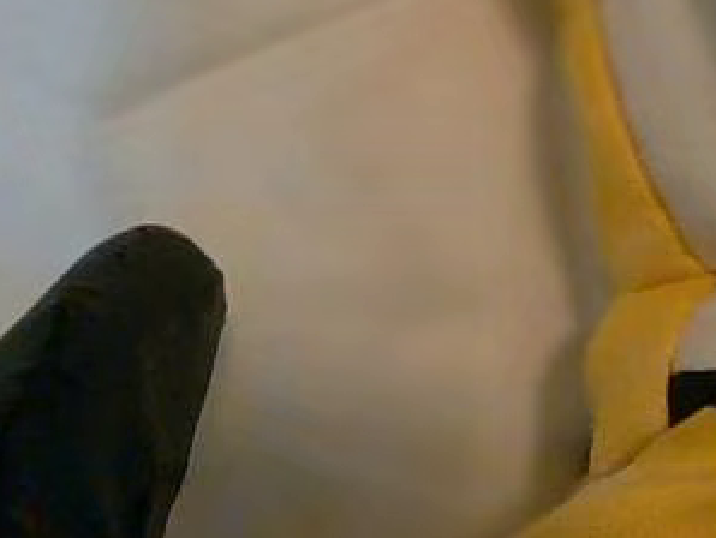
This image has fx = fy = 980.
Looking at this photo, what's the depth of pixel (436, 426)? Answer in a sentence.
The camera's distance to pixel (436, 426) comes out to 121 mm.
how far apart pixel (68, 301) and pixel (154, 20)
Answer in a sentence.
The distance from pixel (68, 301) to pixel (154, 20) is 51 mm.
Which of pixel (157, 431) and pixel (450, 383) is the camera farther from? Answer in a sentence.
Between pixel (157, 431) and pixel (450, 383), the greater distance from the camera belongs to pixel (450, 383).
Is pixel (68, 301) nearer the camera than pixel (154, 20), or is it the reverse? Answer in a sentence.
Looking at pixel (68, 301) and pixel (154, 20), what sits nearer the lens is pixel (68, 301).
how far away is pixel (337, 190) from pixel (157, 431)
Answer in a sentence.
The estimated distance from pixel (337, 190) to pixel (157, 431) is 52 mm.
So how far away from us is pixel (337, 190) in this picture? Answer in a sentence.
Pixel (337, 190) sits 126 mm from the camera.
